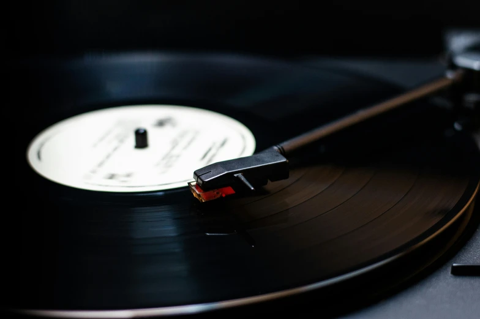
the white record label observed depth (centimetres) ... 38.0
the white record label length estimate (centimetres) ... 10.0
